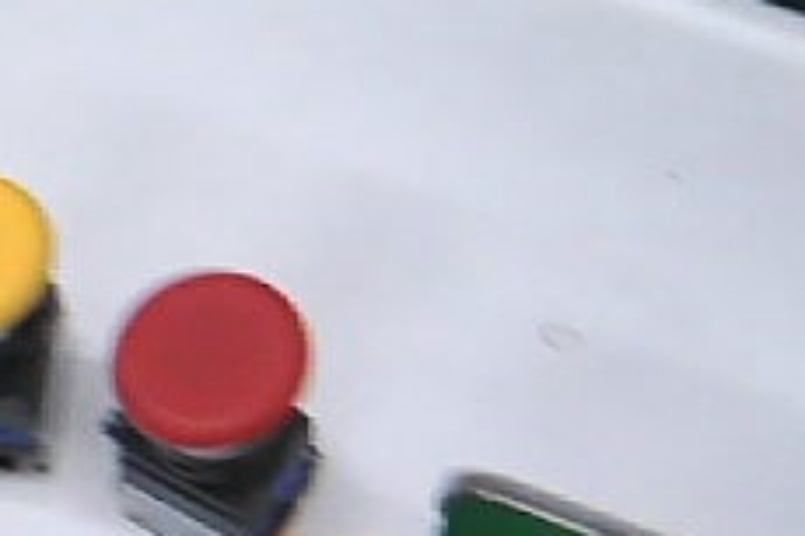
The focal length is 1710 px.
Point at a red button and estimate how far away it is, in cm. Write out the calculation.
Position in the image: (211, 359)
Endpoints: (117, 362), (306, 362)
Apparent size = 306 - 117 = 189 px
Real size ≈ 3.6 cm
Distance = focal length × real size / apparent size = 1710 × 3.6 / 189 = 32.6 cm
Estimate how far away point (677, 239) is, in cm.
42.1
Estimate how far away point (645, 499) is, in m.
0.387
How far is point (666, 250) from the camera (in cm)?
42.0
